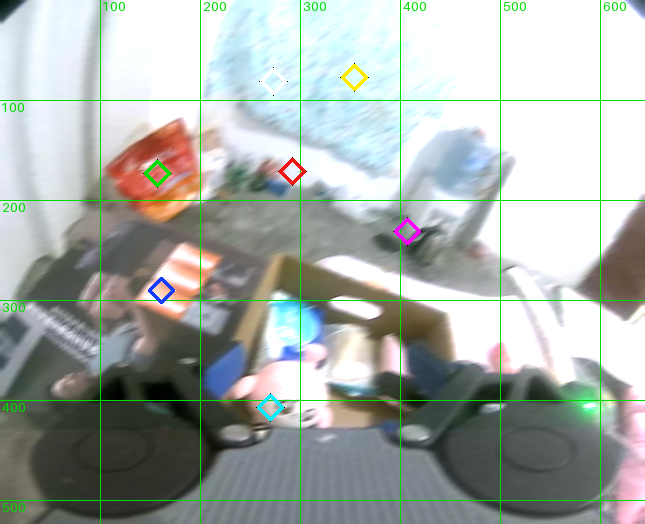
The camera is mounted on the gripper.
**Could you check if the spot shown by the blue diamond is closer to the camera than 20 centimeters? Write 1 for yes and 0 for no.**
0

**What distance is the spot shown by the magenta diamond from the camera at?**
178.1 centimeters

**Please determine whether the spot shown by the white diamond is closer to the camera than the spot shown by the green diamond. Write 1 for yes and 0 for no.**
0

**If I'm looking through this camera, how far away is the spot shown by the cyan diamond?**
31.0 centimeters

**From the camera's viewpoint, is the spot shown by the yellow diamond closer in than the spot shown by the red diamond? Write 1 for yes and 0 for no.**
1

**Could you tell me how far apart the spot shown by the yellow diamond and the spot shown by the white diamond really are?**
43.8 centimeters

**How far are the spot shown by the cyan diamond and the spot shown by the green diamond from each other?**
122.2 centimeters

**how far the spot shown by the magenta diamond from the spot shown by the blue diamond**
153.5 centimeters

